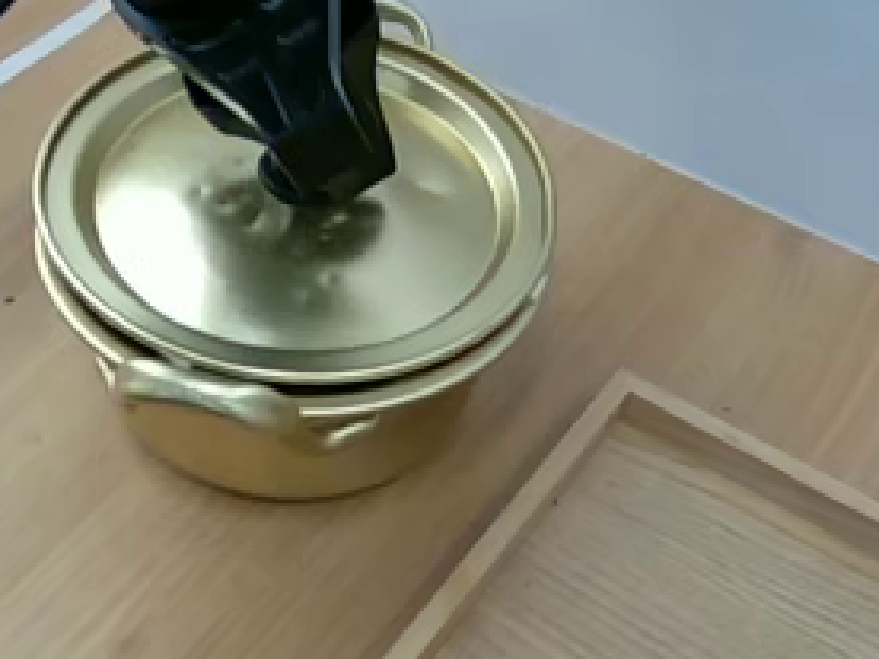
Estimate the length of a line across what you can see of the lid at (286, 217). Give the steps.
True size ≈ 16.5 cm
Endpoints: (40, 231), (549, 204)
Apparent size = √((549 - 40)² + (231 - 204)²) = 510 px
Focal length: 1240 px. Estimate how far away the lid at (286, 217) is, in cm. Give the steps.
Distance from the camera = focal length × true size / apparent size = 1240 × 16.5 / 510 = 40.1 cm
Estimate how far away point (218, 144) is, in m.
0.416
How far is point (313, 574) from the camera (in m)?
0.408
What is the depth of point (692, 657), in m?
0.388
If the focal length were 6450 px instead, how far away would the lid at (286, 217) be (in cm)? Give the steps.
Distance from the camera = focal length × true size / apparent size = 6450 × 16.5 / 510 = 208.7 cm
